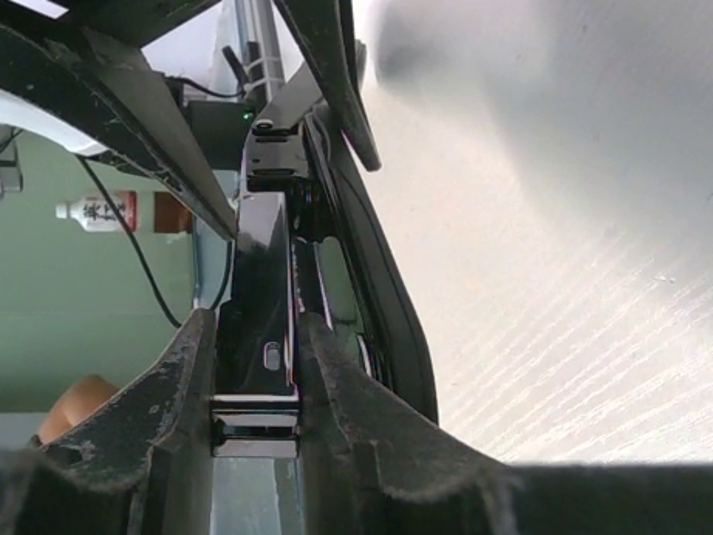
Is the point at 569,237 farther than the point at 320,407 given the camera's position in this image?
Yes

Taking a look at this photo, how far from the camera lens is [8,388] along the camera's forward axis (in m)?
2.059

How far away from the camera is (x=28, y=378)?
80.87 inches

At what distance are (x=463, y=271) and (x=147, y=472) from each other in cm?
21.5

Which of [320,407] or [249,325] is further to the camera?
[249,325]

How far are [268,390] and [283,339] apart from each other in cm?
1.4

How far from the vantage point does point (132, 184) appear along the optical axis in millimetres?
1127

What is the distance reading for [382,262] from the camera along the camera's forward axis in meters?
0.165

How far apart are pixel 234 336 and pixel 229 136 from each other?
1.512 feet

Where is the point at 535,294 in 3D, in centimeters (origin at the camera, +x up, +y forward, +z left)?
(-0.9, 22.5, -5.7)

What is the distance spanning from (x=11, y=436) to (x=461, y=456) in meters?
2.253

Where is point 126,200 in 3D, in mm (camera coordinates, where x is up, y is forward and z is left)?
(117, 1110, 401)

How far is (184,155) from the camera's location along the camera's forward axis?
219mm

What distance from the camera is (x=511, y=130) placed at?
23.8 centimetres

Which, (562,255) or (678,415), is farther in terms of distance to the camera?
(562,255)

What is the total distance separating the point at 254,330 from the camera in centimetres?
14.3

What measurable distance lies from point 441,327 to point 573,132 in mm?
105

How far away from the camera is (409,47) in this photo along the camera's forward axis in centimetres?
31.5

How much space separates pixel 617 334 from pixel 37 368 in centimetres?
217.8

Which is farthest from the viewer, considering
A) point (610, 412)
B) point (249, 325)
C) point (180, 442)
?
point (610, 412)

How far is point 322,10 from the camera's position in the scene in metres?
0.180

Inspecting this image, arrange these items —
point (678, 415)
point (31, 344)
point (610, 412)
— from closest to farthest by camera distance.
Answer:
point (678, 415)
point (610, 412)
point (31, 344)

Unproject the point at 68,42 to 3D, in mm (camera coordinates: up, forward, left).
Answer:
(63, 173, 80)
